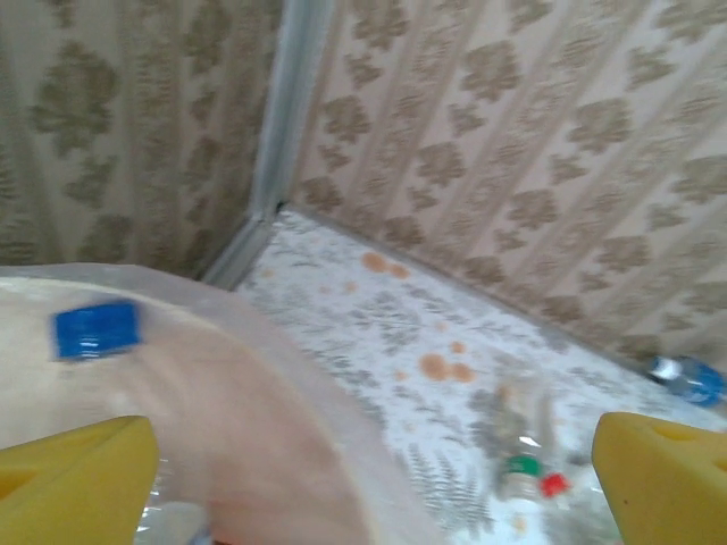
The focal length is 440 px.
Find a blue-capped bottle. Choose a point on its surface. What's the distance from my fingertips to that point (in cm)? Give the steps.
Where the fingertips would meet: pixel (375, 435), depth: about 9.4 cm
Blue-capped bottle: pixel (690, 379), depth: about 65.7 cm
Ahead = object depth - fingertip depth = 65.7 - 9.4 = 56.3 cm
Right of the fingertips: about 48.3 cm
Down from the fingertips: about 12.6 cm
Total distance = sqrt(ahead^2 + right^2 + down^2) = sqrt(56.3^2 + 48.3^2 + 12.6^2) = 75.2 cm
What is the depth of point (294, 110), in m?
0.591
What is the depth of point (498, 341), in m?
0.648
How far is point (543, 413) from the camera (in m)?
0.543
